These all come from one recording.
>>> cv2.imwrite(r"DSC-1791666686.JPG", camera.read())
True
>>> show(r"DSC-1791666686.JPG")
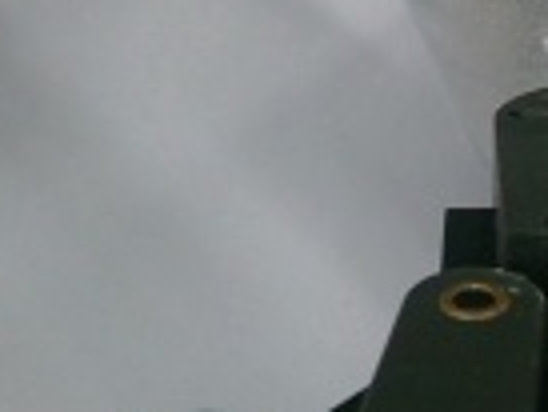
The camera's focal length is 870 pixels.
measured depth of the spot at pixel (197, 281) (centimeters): 19.3
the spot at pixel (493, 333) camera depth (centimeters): 6.7
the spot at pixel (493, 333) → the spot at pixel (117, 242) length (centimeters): 14.9
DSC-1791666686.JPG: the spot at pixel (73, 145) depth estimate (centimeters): 22.6
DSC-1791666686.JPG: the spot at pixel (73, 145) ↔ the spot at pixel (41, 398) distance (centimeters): 6.1
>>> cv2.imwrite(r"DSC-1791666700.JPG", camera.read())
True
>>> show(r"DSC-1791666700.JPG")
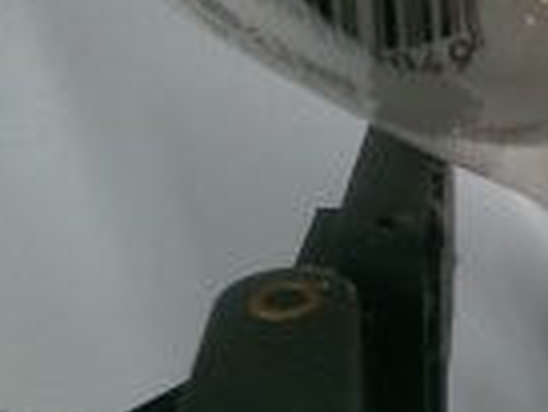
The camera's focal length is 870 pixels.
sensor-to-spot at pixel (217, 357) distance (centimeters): 6.6
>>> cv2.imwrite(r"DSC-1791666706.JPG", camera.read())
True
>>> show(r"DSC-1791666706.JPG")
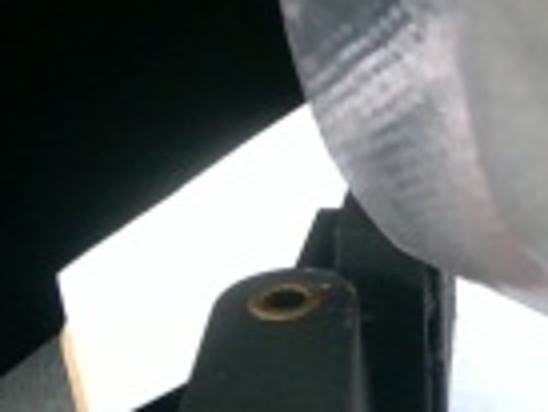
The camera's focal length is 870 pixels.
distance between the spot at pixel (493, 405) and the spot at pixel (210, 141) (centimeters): 21.3
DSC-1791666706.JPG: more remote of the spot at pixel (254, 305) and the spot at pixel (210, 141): spot at pixel (210, 141)
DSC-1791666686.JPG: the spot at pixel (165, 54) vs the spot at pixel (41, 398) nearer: spot at pixel (41, 398)
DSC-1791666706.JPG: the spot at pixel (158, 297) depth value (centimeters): 38.9
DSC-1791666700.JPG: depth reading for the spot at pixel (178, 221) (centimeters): 15.4
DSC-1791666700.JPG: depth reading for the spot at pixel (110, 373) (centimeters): 14.3
